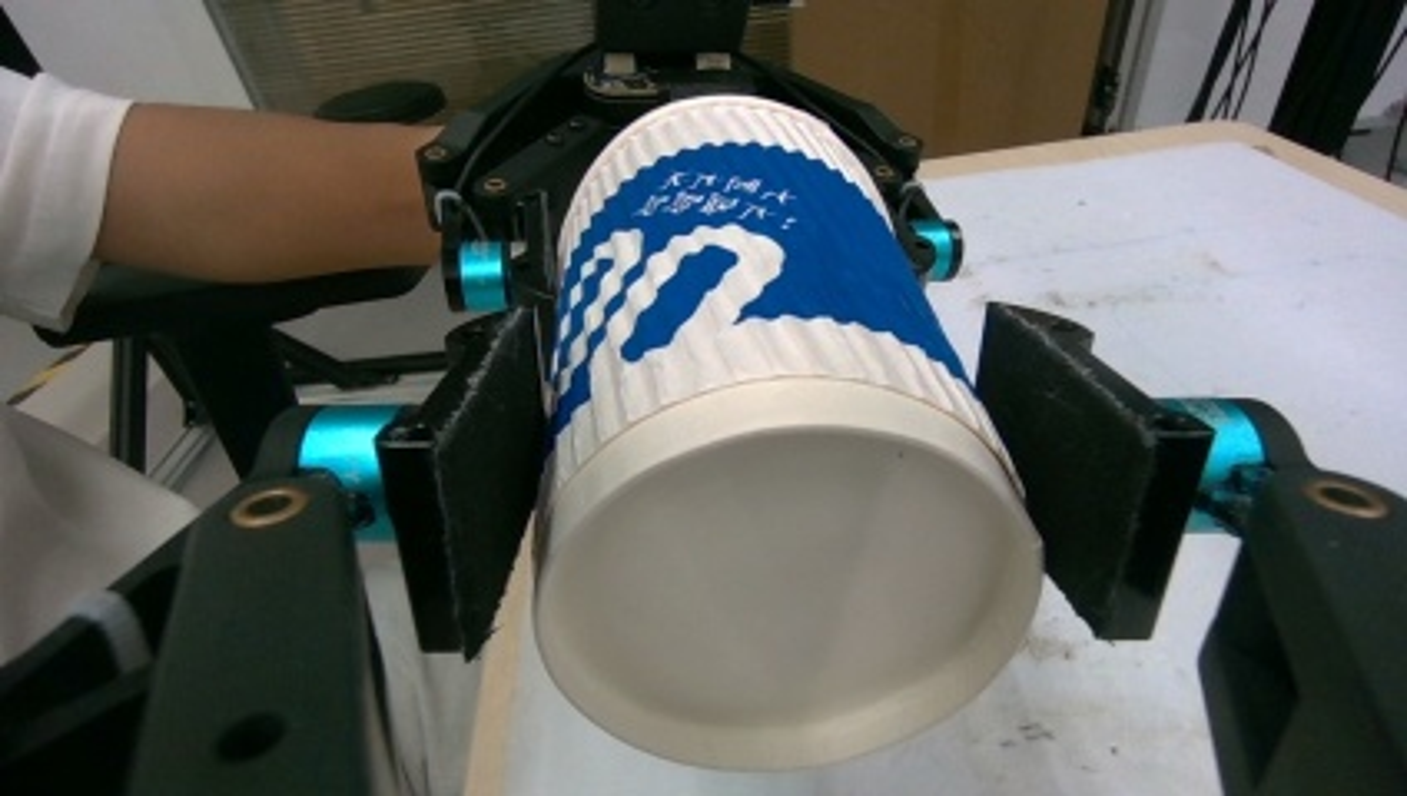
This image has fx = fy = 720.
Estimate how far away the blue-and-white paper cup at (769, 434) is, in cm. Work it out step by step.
True size ≈ 4.9 cm
Endpoints: (554, 423), (1002, 446)
Apparent size = √((1002 − 554)² + (446 − 423)²) = 449 px
Distance from the camera = focal length × true size / apparent size = 720 × 4.9 / 449 = 7.9 cm
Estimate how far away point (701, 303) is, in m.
0.08
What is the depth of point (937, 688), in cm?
8.8
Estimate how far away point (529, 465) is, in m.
0.09
